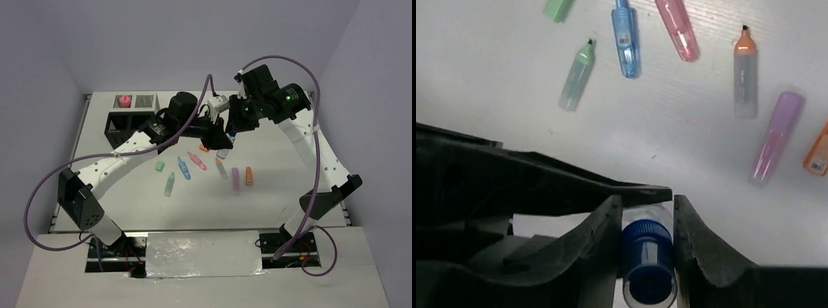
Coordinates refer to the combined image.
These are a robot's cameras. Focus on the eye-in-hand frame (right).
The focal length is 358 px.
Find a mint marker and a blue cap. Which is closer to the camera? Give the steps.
Mint marker: pixel (577, 77), depth: about 47.7 cm
Blue cap: pixel (648, 255), depth: about 11.9 cm
Depths: 11.9 < 47.7
Closer: blue cap
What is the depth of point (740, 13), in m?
0.39
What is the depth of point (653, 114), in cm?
46.3
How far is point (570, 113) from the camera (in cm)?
50.5
